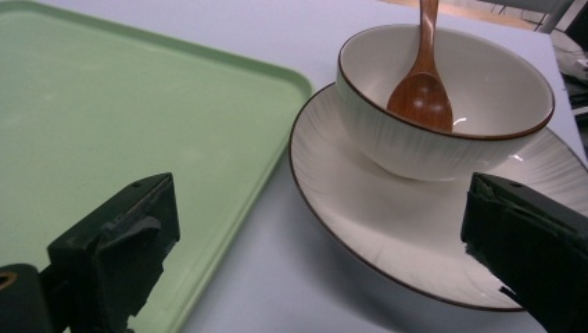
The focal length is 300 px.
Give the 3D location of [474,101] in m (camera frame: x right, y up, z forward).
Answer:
(0.124, 0.044, 0.204)

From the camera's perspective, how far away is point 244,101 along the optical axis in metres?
0.254

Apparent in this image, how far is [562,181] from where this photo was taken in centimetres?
18.8

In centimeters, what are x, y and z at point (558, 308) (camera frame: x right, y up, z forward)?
(5.6, -3.0, 6.4)

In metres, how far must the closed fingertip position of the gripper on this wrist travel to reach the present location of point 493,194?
0.055

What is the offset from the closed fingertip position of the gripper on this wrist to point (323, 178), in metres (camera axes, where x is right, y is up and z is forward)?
(0.011, -0.001, 0.082)

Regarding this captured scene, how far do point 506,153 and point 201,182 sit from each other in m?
0.171

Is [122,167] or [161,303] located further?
[122,167]

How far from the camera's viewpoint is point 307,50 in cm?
32.0

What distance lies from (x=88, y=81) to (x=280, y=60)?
176 mm

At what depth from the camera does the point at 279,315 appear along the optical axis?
0.492ft

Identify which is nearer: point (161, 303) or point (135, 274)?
point (135, 274)

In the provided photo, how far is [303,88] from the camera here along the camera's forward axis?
263 millimetres

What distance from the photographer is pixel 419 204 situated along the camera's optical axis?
0.626 ft

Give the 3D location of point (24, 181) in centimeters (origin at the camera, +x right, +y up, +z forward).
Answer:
(-17.3, -1.0, 19.2)

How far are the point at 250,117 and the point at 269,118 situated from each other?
16 mm

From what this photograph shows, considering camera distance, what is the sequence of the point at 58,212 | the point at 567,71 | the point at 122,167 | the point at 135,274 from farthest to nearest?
1. the point at 567,71
2. the point at 122,167
3. the point at 58,212
4. the point at 135,274

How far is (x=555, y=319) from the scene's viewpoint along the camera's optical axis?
0.064 metres

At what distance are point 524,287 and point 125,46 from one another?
0.356 meters

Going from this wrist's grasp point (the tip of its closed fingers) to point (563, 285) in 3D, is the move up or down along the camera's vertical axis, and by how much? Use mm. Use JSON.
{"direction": "down", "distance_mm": 18}

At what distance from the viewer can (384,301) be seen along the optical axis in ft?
0.513

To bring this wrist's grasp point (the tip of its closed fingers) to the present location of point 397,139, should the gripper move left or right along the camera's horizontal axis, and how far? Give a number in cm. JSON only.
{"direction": "right", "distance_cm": 4.1}

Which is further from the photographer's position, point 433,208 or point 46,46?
point 46,46

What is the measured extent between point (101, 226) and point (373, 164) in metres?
0.177

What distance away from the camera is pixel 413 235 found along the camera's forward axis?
17.7 centimetres

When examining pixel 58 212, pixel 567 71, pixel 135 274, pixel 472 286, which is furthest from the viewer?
pixel 567 71

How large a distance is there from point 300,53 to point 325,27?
0.235 feet
